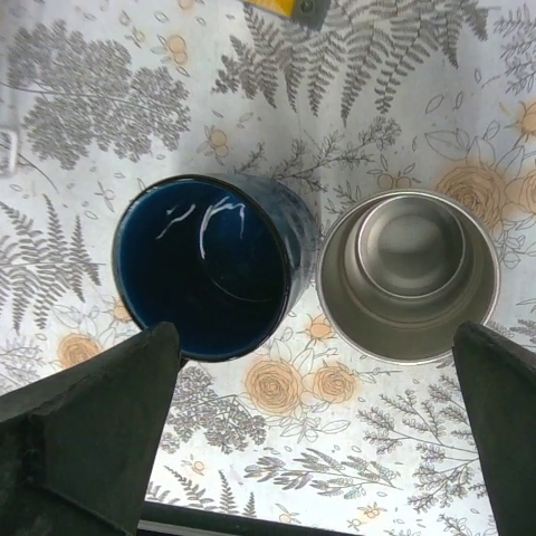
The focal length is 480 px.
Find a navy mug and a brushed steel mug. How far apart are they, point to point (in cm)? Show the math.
Navy mug: pixel (217, 231), depth ≈ 29.9 cm
Brushed steel mug: pixel (407, 267), depth ≈ 28.7 cm
Offset in the image plane ≈ 11.7 cm
Depth offset = 29.9 − 28.7 = 1.2 cm
Distance = √(offset in the image plane² + depth offset²) = √(11.7² + 1.2²) = 11.8 cm
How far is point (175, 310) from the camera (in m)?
0.26
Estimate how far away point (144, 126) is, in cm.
30.3
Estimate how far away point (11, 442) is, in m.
0.07
